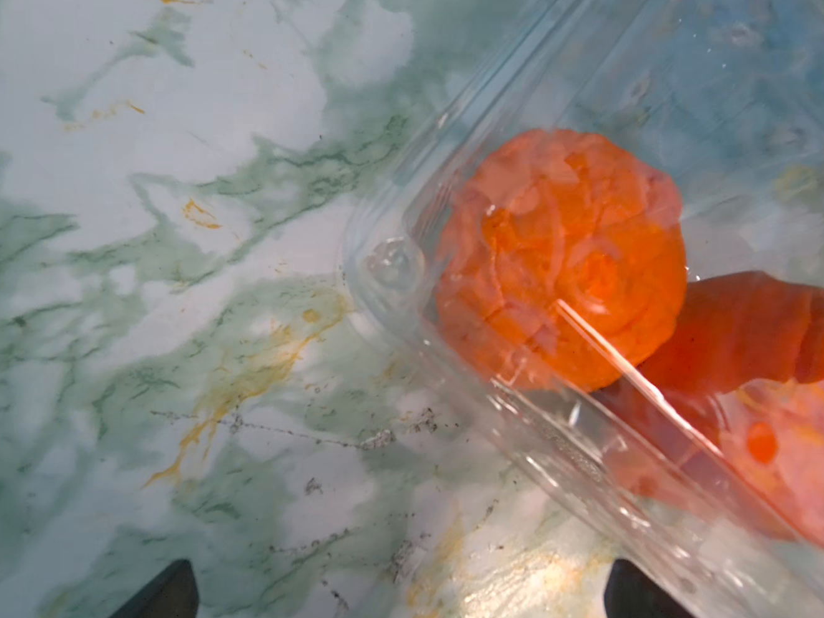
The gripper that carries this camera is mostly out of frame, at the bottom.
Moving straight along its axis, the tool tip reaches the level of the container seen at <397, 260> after 8.2 cm.
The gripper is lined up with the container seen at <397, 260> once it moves 0.2 cm right and 4.7 cm up.
